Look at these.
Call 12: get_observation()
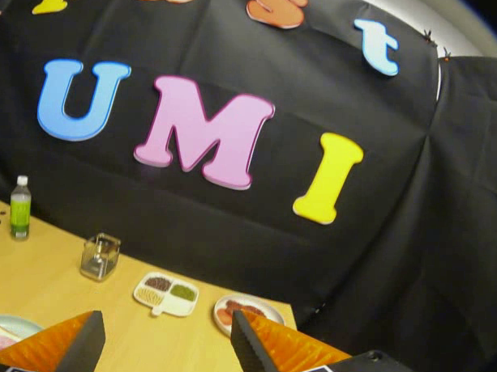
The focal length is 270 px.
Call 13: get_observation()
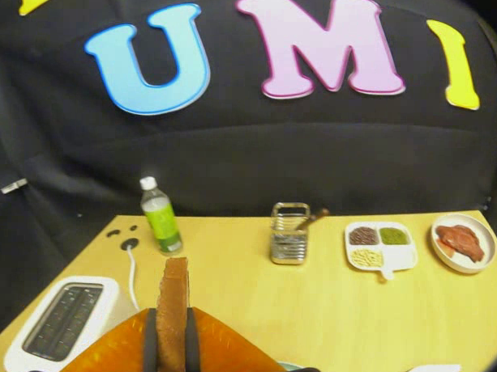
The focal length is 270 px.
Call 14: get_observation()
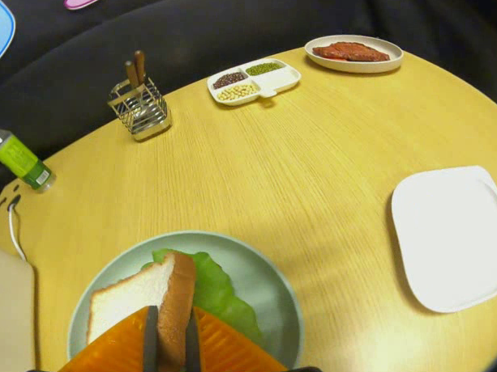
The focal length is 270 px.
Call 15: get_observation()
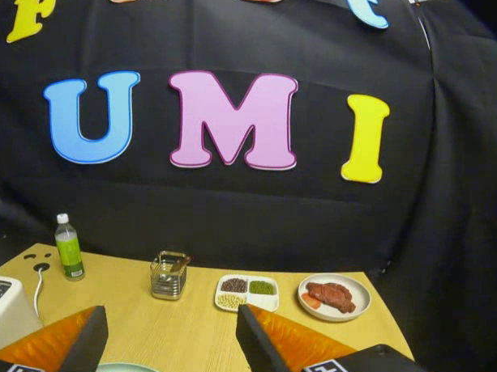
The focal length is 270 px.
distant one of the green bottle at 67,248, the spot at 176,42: spot at 176,42
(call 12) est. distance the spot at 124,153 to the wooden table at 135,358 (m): 0.620
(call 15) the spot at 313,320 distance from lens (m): 0.515
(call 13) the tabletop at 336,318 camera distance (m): 0.367
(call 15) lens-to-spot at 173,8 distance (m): 0.602
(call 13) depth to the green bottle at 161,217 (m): 0.523
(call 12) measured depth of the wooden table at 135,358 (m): 0.349
